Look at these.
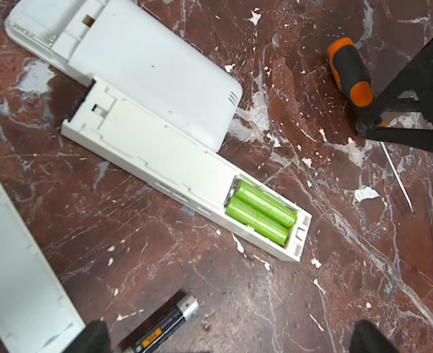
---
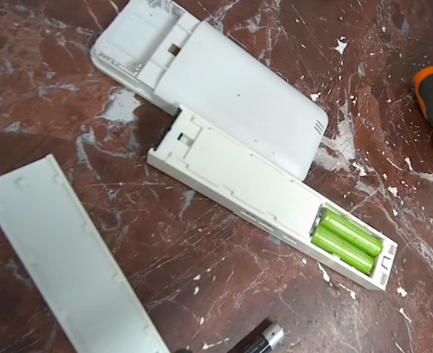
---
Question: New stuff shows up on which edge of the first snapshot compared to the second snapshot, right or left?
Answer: right

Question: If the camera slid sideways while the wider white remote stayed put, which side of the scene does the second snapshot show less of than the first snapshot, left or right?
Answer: right

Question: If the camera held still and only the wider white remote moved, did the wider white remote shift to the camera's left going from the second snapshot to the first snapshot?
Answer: yes

